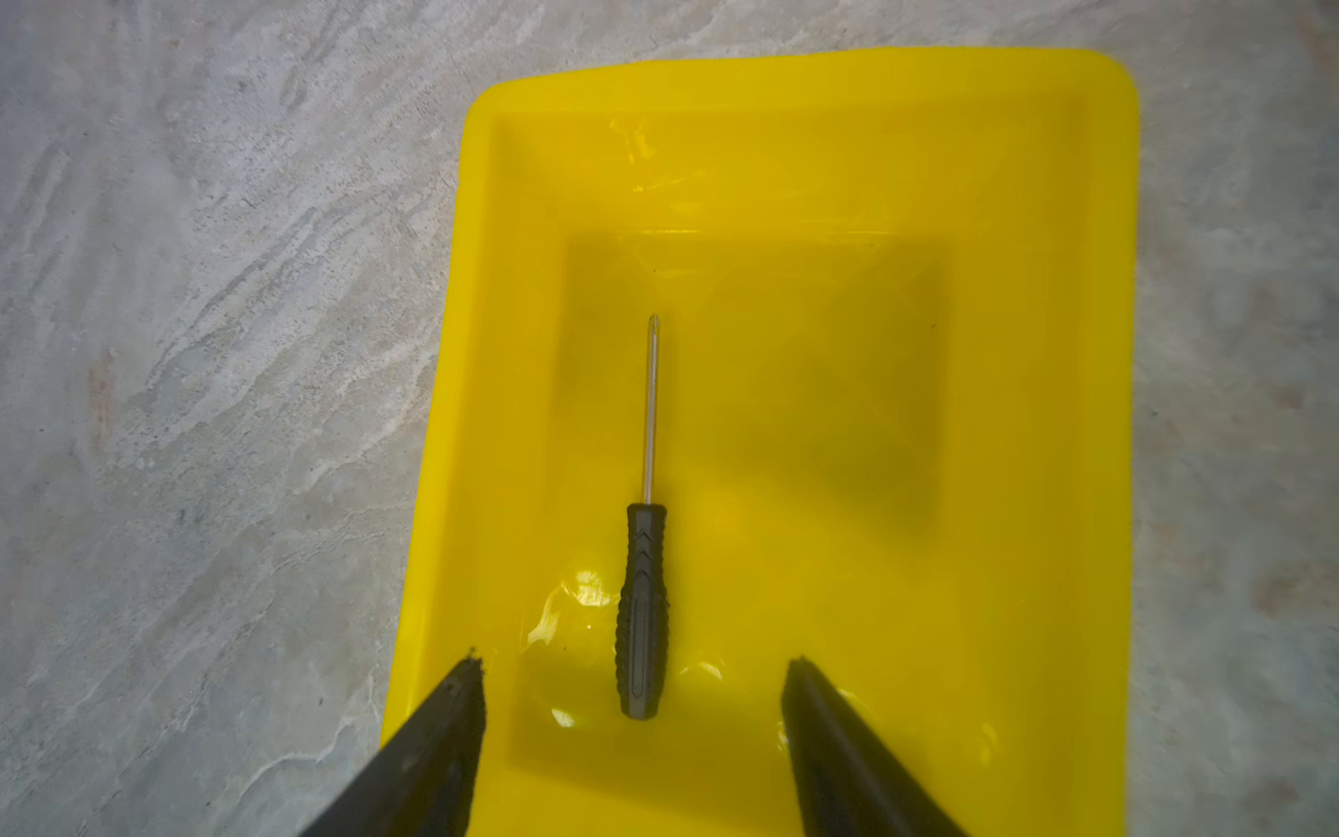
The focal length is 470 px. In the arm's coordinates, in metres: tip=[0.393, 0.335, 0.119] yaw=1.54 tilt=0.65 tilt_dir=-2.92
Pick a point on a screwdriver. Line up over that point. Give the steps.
Screwdriver: pixel (644, 605)
Going straight down, the gripper lands at: (683, 590)
Gap right in the picture ≈ -0.013 m
Gap up in the picture ≈ -0.003 m
Picture right, in the arm's axes = (cos(yaw), sin(yaw)) = (cos(1.54), sin(1.54)) = (0.031, 1.000)
Picture up, in the arm's axes = (-sin(yaw), cos(yaw)) = (-1.000, 0.031)
Move = gap right * picture right + gap up * picture up = -0.013 * (0.031, 1.000) + (-0.003) * (-1.000, 0.031) = (0.003, -0.013) m
New position = tip + move = (0.393, 0.335) + (0.003, -0.013) = (0.396, 0.322) m
Length of the move = sqrt(0.003^2 + (-0.013)^2) = 0.013 m
Lined up already (within 0.02 m)? 0.013 < 0.02, so yes
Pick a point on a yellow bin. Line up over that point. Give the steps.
Yellow bin: pixel (862, 219)
Going straight down, the gripper lands at: (683, 590)
Gap right in the picture ≈ 0.070 m
Gap up in the picture ≈ 0.125 m
Picture right, in the arm's axes = (cos(yaw), sin(yaw)) = (cos(1.54), sin(1.54)) = (0.031, 1.000)
Picture up, in the arm's axes = (-sin(yaw), cos(yaw)) = (-1.000, 0.031)
Move = gap right * picture right + gap up * picture up = 0.070 * (0.031, 1.000) + 0.125 * (-1.000, 0.031) = (-0.123, 0.074) m
New position = tip + move = (0.393, 0.335) + (-0.123, 0.074) = (0.270, 0.409) m
Length of the move = sqrt((-0.123)^2 + 0.074^2) = 0.144 m
Lined up already (within 0.02 m)? 0.144 >= 0.02, so no
